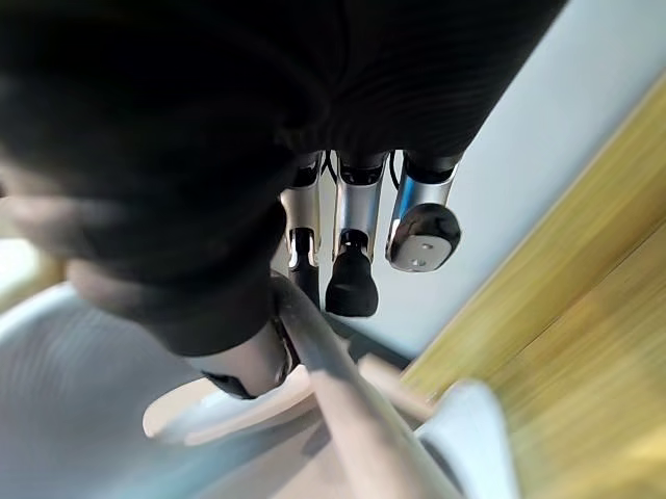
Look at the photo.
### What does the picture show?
A black and silver robotic hand reaches down near pale, curved objects beside a yellowish-brown wood-like surface.

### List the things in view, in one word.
Fingers

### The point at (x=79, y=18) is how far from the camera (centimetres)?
3.1 cm

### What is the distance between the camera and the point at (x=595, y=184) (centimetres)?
24.0 cm

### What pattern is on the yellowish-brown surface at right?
Wood-like grain

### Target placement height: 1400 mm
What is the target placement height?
The target placement height is 1400 mm.

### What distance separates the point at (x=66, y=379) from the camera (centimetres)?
19.7 cm

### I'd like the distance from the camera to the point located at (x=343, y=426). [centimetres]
7.3 cm

